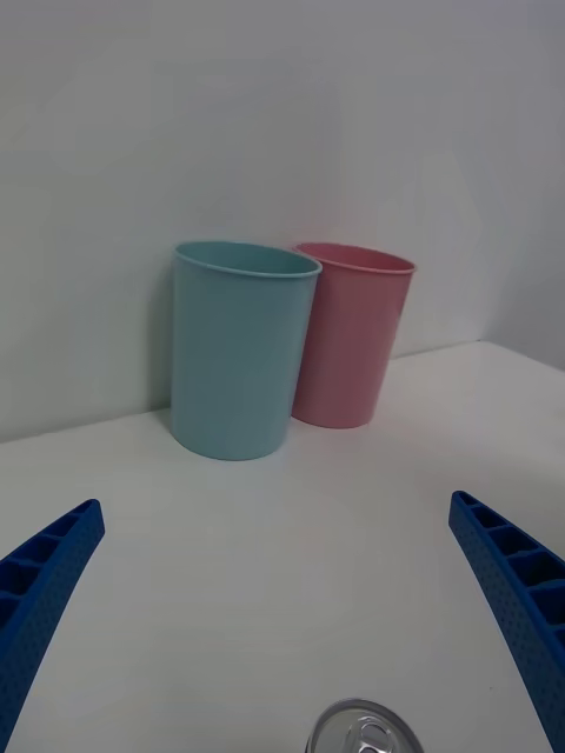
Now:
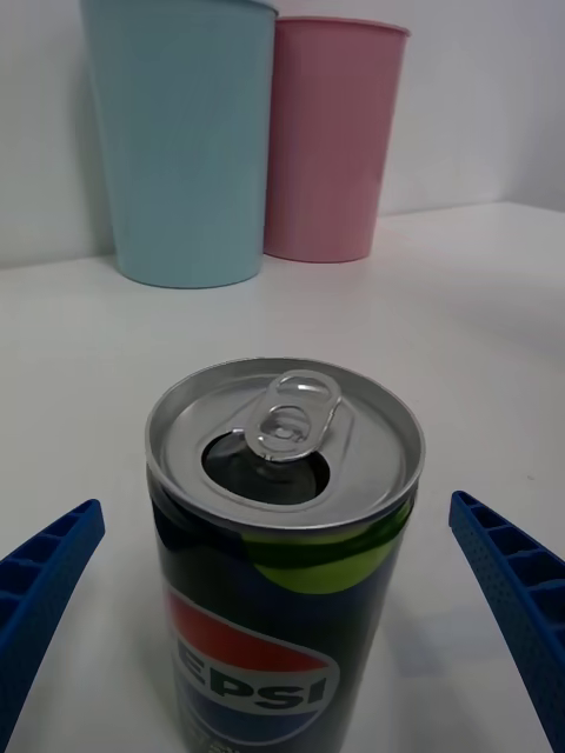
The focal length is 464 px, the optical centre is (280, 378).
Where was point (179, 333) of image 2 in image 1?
[231, 519]
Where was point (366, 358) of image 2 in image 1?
[376, 555]
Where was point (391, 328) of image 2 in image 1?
[393, 519]
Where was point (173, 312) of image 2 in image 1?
[223, 492]
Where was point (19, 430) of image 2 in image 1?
[131, 629]
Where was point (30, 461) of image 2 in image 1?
[146, 664]
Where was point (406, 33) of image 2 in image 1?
[413, 271]
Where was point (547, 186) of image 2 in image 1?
[523, 327]
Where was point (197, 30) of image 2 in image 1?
[265, 299]
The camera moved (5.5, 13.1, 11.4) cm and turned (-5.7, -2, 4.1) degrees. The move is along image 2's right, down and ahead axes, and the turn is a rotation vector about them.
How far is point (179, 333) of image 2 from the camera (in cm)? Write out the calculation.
Same point in image 1: (231, 519)
Lens distortion: small
With the camera's turn undone = (231, 519) rotated by (5.7, 2, -4.1) degrees = (257, 472)
Shift in y = 472 − 333 = 139 px
Pixels from centre = 472 − 378 = 94 px
Depth = (focal length × move down − pixels from centre × move ahead) ÷ shift = (464 × 13.1 − 94 × 11.4) ÷ 139 = (6078.4 − 1071.6) ÷ 139 = 5006.8 ÷ 139 = 36.0 cm
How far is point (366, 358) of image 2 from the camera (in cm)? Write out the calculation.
Same point in image 1: (376, 555)
Lens distortion: small
With the camera's turn undone = (376, 555) rotated by (5.7, 2, -4.1) degrees = (400, 498)
Shift in y = 498 − 358 = 140 px
Pixels from centre = 498 − 378 = 120 px
Depth = (focal length × move down − pixels from centre × move ahead) ÷ shift = (464 × 13.1 − 120 × 11.4) ÷ 140 = (6078.4 − 1368) ÷ 140 = 4710.4 ÷ 140 = 33.6 cm
